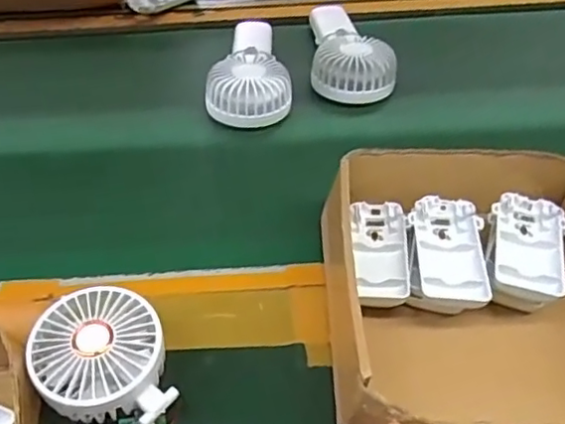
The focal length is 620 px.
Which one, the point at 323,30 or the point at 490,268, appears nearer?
the point at 490,268

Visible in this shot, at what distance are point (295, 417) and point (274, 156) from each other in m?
0.26

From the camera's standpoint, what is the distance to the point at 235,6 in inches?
30.69

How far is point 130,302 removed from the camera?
415 millimetres

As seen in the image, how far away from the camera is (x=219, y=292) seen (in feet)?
1.54

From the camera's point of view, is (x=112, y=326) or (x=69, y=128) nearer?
(x=112, y=326)

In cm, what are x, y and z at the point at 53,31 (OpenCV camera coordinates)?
(-29.1, -22.9, 76.0)

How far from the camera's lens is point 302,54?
700mm

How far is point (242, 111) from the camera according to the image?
60.7 cm

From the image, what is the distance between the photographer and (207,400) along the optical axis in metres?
0.41

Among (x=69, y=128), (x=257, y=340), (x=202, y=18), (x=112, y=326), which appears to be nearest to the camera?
(x=112, y=326)

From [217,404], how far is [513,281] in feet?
0.71

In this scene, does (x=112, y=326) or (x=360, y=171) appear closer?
(x=112, y=326)

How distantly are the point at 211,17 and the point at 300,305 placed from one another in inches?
18.16

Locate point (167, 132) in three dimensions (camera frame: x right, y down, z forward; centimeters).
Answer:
(-12.0, -8.3, 63.3)

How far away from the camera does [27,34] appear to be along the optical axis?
756mm

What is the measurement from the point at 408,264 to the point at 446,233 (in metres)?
0.05

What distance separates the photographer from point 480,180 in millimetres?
501

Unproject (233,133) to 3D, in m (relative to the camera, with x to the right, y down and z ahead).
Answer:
(-0.049, -0.078, 0.612)

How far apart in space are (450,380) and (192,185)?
11.32 inches

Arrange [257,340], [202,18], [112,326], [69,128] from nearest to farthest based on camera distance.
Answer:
[112,326]
[257,340]
[69,128]
[202,18]

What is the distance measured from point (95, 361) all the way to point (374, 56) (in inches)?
16.80

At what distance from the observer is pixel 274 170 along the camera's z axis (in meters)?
0.58
